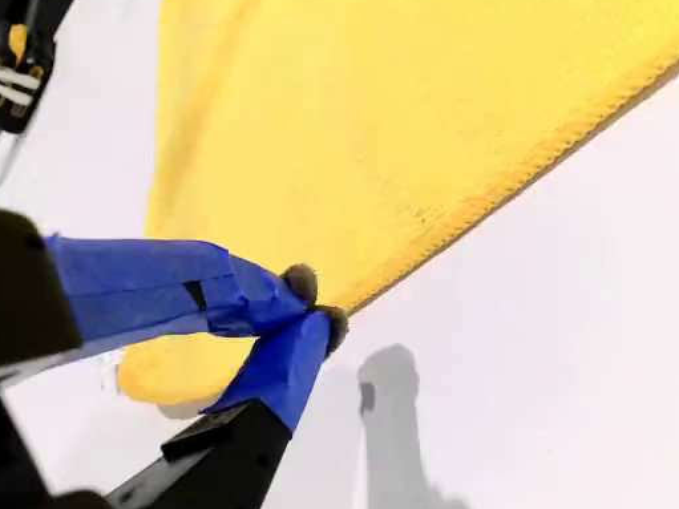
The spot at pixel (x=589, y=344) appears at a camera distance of 11 cm.
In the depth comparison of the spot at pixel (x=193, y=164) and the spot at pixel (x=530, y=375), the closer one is the spot at pixel (x=530, y=375).
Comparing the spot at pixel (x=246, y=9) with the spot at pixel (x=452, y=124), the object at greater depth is the spot at pixel (x=246, y=9).
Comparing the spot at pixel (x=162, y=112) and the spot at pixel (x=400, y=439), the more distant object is the spot at pixel (x=162, y=112).
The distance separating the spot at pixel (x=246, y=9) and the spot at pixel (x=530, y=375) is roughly 23 cm.
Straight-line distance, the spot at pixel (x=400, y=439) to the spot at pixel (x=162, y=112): 26 cm.
